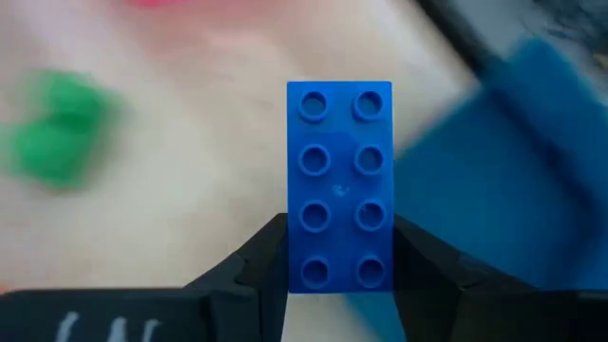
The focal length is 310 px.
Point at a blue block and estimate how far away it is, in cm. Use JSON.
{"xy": [338, 110], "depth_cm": 9.1}
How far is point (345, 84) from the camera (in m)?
0.092
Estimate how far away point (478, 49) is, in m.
0.288
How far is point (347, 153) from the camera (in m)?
0.091
